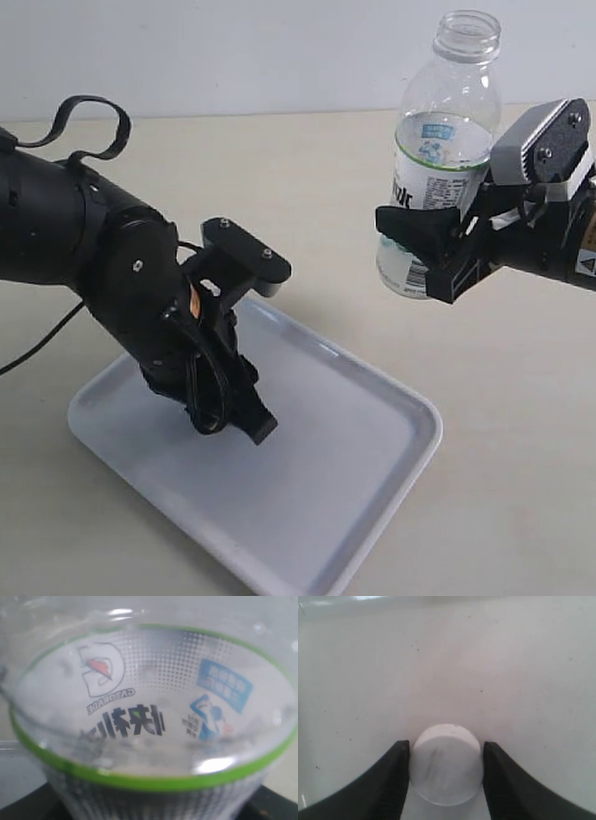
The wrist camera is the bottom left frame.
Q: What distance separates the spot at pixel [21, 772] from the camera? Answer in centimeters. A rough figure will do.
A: 29
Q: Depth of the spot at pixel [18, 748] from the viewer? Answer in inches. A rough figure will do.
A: 13
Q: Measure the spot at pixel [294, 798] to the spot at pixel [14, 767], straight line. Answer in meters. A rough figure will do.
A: 0.34
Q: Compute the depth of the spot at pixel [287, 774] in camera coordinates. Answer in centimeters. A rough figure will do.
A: 28
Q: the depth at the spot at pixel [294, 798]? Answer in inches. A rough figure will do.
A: 10
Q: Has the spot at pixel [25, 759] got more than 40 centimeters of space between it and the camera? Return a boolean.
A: false
